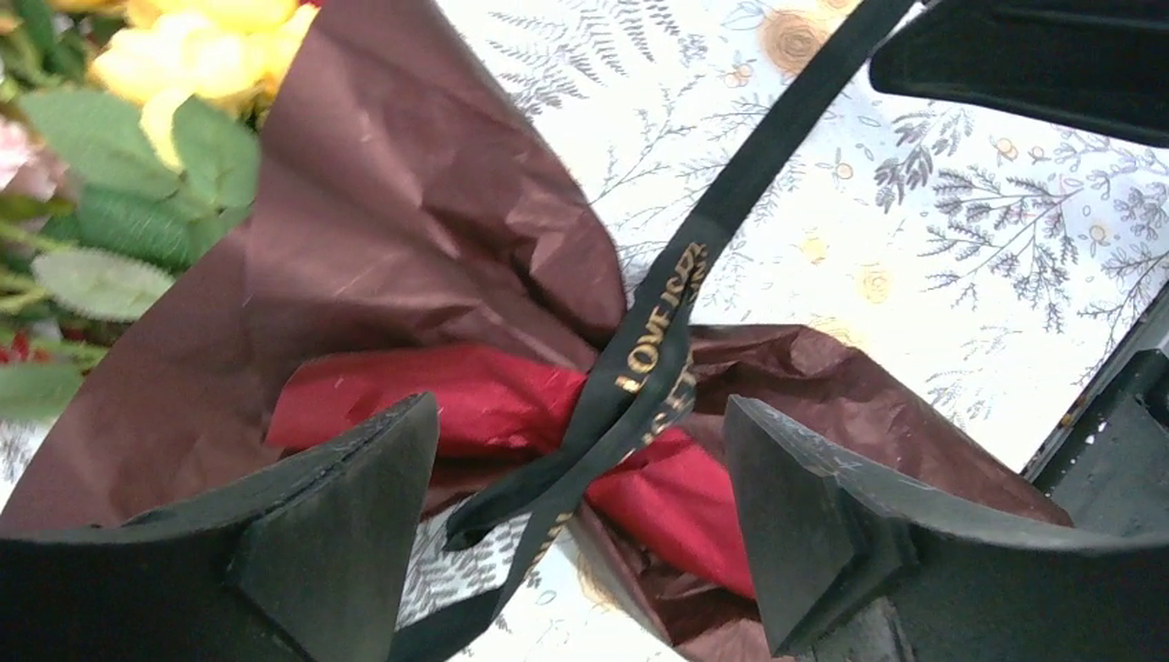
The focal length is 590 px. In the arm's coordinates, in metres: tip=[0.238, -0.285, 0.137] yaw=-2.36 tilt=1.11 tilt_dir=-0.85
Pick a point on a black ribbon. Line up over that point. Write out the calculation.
Black ribbon: pixel (634, 400)
Spot straight below the gripper: (562, 428)
Offset right in the picture ≈ 0.023 m
Offset up in the picture ≈ 0.009 m
Picture right, in the arm's axes = (cos(yaw), sin(yaw)) = (cos(-2.36), sin(-2.36)) = (-0.710, -0.704)
Picture up, in the arm's axes = (-sin(yaw), cos(yaw)) = (0.704, -0.710)
Move = offset right · picture right + offset up · picture up = 0.023 · (-0.710, -0.704) + 0.009 · (0.704, -0.710) = (-0.010, -0.023) m
Target = tip + move = (0.238, -0.285) + (-0.010, -0.023) = (0.228, -0.308) m
Distance to move = √((-0.010)² + (-0.023)²) = 0.025 m
Already lined up (within 0.02 m)? 0.025 ≥ 0.02, so no
